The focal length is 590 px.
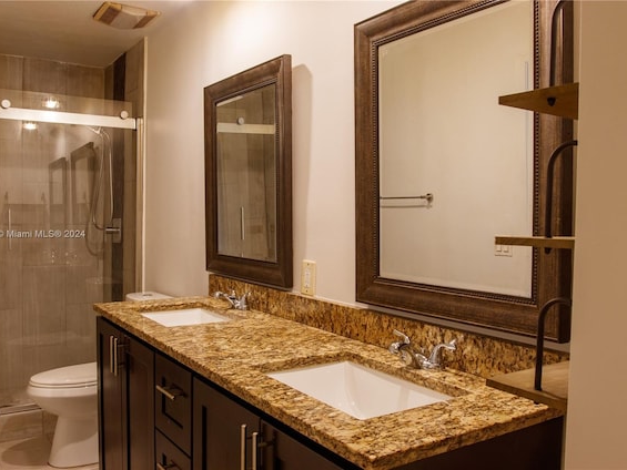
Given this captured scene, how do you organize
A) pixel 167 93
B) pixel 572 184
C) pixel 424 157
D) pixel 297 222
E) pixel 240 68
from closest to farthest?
pixel 572 184
pixel 424 157
pixel 297 222
pixel 240 68
pixel 167 93

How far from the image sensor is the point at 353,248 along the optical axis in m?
1.90

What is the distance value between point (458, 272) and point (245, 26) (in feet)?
5.08

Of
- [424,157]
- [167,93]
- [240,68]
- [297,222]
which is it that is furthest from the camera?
[167,93]

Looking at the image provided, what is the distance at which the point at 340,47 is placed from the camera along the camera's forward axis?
193 centimetres

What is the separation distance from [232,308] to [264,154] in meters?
0.64

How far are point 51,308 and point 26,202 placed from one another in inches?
24.9

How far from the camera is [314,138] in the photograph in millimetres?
2057

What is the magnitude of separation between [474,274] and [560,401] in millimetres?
557

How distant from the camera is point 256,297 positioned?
2368mm

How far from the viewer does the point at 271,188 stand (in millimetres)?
2266

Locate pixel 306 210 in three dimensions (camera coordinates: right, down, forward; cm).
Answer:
(-2, -9, 211)

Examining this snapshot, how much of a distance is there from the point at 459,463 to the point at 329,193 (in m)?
1.11

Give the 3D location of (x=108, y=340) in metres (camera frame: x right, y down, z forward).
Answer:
(-0.81, 0.42, 2.31)

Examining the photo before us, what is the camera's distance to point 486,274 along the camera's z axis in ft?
4.68

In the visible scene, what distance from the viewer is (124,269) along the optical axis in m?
3.56

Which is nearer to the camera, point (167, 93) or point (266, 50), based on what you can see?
point (266, 50)

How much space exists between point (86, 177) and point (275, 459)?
2649mm

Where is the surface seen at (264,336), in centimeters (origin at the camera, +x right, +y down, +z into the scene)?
(-15, 32, 186)

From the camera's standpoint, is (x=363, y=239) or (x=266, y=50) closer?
(x=363, y=239)

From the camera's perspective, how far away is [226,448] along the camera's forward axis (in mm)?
1398

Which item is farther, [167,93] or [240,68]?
[167,93]

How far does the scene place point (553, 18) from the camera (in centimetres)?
122
